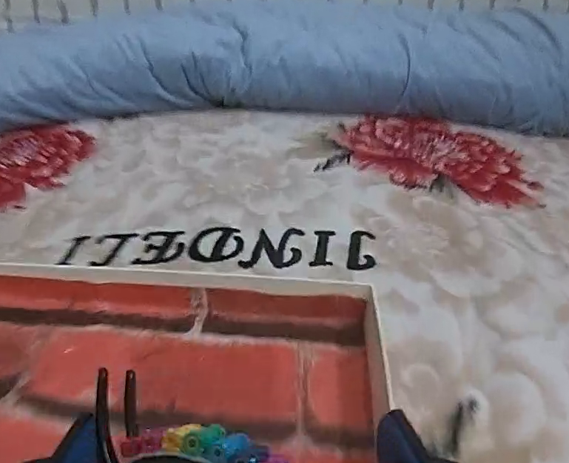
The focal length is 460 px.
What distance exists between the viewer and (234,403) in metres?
0.25

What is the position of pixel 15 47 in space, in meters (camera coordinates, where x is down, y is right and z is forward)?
(-0.359, -0.476, 0.685)

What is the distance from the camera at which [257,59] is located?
64.5cm

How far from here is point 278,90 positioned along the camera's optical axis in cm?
65.1

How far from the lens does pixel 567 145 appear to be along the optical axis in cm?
65.5

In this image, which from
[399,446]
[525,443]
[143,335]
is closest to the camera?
[399,446]

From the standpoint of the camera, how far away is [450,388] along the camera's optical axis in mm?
268

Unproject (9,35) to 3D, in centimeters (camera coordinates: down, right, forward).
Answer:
(-43.3, -55.2, 76.3)

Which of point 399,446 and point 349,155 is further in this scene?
point 349,155

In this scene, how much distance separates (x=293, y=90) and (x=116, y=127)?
10.51 inches

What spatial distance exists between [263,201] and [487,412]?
282 mm

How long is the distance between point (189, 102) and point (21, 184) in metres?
0.28

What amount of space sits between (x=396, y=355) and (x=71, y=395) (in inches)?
8.43

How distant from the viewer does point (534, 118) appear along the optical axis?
0.65 meters

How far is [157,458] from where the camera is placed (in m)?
0.09

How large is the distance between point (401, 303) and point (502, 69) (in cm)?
50.8

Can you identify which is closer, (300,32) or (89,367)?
(89,367)

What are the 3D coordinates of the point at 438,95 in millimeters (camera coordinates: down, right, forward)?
(-209, 234, 645)

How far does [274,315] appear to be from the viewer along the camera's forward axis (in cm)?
31.3

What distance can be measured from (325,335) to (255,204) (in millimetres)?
175

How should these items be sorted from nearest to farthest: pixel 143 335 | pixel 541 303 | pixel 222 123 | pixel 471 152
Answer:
pixel 143 335, pixel 541 303, pixel 471 152, pixel 222 123

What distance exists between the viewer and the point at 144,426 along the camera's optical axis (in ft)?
0.77

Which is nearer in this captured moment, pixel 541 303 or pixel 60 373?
pixel 60 373
